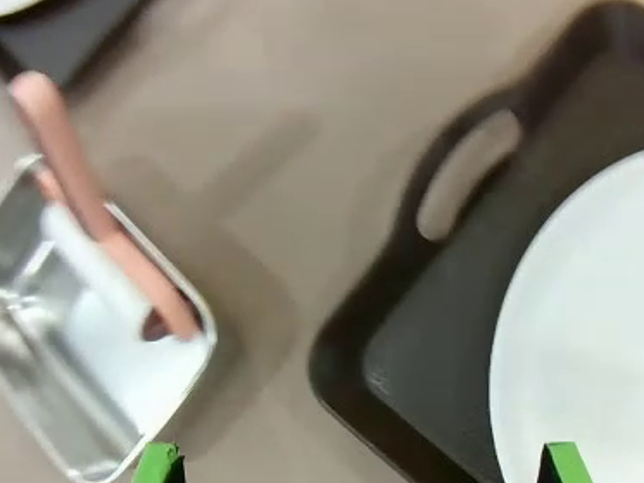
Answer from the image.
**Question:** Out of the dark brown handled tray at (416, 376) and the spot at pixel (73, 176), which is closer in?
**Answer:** Pretty sure it's the spot at pixel (73, 176).

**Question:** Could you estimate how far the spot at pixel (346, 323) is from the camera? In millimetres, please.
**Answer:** Close to 325 mm.

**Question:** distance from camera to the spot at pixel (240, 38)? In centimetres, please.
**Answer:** Roughly 40.8 cm.

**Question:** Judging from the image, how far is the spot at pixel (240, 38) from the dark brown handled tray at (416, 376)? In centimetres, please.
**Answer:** It's about 25.0 cm.

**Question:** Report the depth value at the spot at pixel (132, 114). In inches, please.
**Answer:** The depth is 16.5 in.

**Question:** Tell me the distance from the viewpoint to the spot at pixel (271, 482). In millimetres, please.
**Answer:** About 336 mm.

